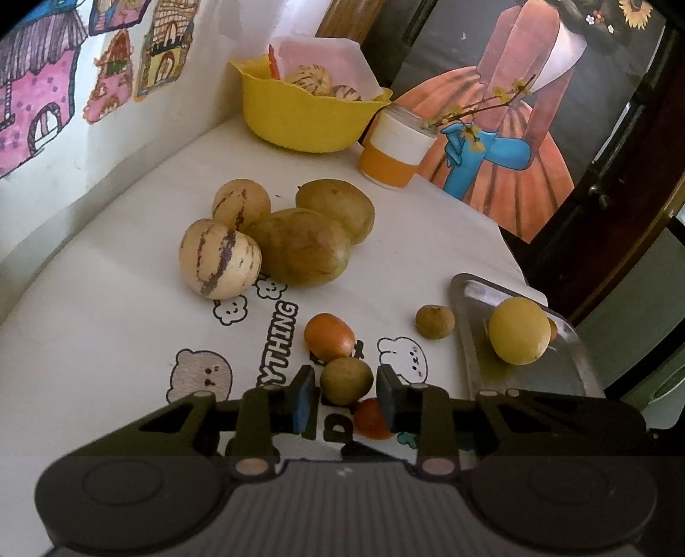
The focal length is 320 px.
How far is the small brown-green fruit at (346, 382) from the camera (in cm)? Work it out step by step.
True span ≈ 2.5 cm
Opposite edges: (338, 358), (354, 404)
Span in the image = √((354 - 338)² + (404 - 358)²) = 49 px
Distance from the camera = focal length · true span / span in the image = 320 · 2.5 / 49 = 16.3 cm
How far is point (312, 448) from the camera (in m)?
0.144
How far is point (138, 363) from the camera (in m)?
0.133
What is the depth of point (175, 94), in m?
0.210
